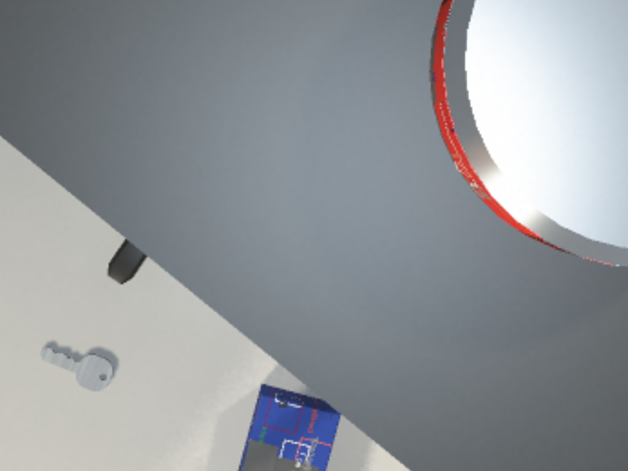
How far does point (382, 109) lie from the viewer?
330 mm

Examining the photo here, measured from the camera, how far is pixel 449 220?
0.331 metres

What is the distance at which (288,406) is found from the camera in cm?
82.5

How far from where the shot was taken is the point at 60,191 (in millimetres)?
853

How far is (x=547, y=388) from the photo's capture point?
334 mm

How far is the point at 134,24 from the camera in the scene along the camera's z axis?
327 mm

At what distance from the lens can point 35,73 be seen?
1.072 feet
